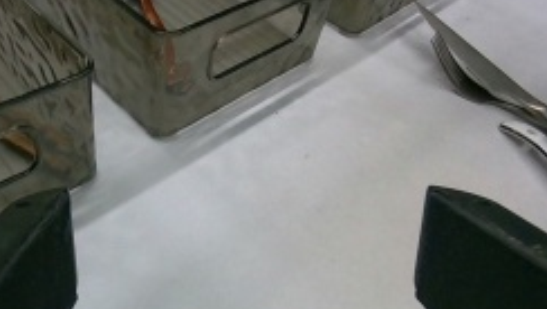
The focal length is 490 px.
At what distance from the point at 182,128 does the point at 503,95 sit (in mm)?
234

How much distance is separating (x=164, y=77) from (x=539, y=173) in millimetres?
251

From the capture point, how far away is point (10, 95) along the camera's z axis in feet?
0.928

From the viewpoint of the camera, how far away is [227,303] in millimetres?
229

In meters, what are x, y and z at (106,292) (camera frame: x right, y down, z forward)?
(-0.078, 0.065, 0.217)

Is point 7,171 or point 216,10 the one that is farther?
point 216,10

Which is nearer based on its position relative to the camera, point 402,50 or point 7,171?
point 7,171

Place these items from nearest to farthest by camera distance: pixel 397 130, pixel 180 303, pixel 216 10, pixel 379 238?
pixel 180 303 → pixel 379 238 → pixel 397 130 → pixel 216 10

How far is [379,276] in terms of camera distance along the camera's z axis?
25.9cm

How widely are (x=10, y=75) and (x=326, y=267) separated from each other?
228 millimetres

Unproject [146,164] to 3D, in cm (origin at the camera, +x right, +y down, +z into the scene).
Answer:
(-7.3, 0.6, 27.3)

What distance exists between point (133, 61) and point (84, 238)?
0.099m

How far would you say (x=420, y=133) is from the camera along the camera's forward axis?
343mm

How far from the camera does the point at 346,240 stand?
270 mm

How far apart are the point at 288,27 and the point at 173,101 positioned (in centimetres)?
14.6

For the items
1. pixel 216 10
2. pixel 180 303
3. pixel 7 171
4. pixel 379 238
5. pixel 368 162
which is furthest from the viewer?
pixel 216 10

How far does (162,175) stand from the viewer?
27.1cm

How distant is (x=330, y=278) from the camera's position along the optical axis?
25.1cm

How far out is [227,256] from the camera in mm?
246

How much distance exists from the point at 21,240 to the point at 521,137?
1.149 ft

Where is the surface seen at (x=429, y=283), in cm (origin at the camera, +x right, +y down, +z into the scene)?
(3.0, 2.5, 9.8)

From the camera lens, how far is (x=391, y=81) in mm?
375

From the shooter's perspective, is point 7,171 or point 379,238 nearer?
point 7,171
